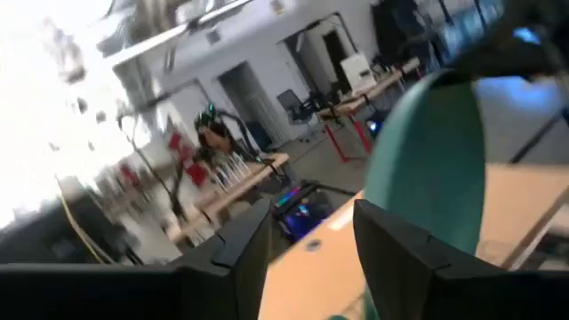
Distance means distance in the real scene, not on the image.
Euclidean distance the spot at (335, 92) to the spot at (324, 79) - 26 centimetres
the spot at (335, 92) camera distance - 362 centimetres
shallower of the spot at (324, 79) and the spot at (550, 102) - the spot at (550, 102)
the spot at (34, 250) depth estimate - 208 centimetres
the spot at (302, 234) observed depth - 243 centimetres
dist the spot at (34, 250) to the spot at (382, 27) - 430 centimetres
the spot at (530, 122) distance to camera - 247 centimetres
